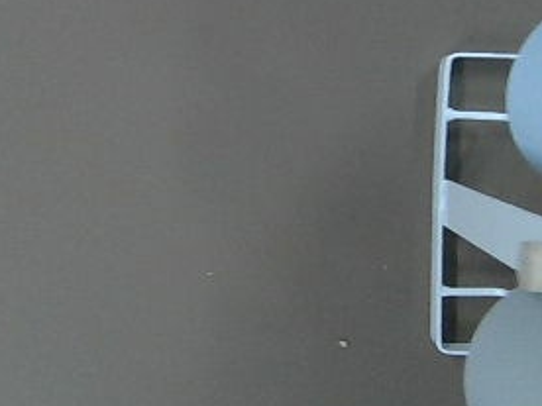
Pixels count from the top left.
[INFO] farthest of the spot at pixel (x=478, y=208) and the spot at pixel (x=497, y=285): the spot at pixel (x=497, y=285)
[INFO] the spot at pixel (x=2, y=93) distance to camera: 404 millimetres
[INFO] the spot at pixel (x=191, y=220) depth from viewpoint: 414 millimetres
